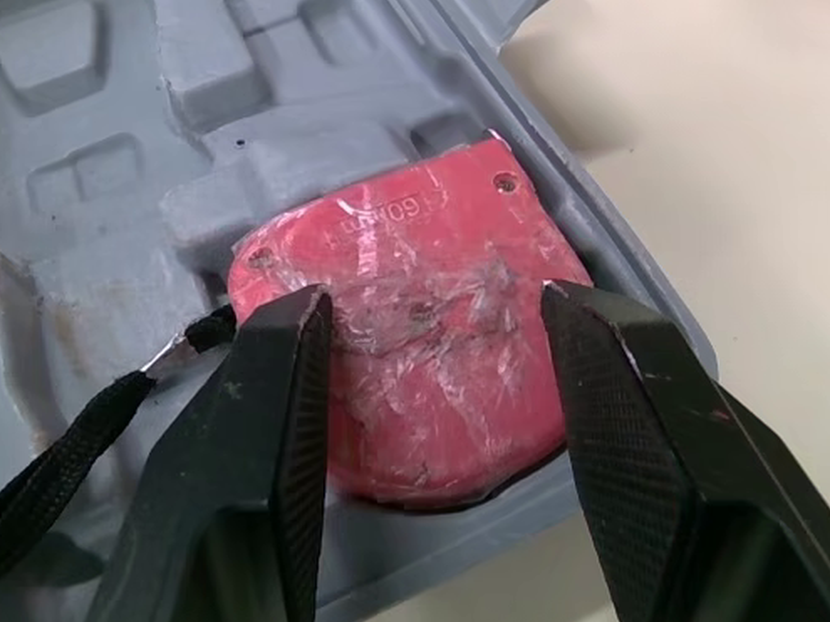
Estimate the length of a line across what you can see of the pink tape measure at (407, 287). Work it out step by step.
True size ≈ 5.4 cm
Endpoints: (349, 186), (515, 473)
Size in the image = √((515 - 349)² + (473 - 186)²) = 332 px
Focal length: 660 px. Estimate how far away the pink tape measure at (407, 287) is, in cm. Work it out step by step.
Depth = focal length × true size / size in the image = 660 × 5.4 / 332 = 10.7 cm
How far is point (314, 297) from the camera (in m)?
0.09
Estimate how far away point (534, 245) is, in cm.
10.7
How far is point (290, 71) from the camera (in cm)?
13.8
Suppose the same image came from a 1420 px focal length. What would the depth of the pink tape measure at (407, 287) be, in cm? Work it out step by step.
Depth = focal length × true size / size in the image = 1420 × 5.4 / 332 = 23.1 cm
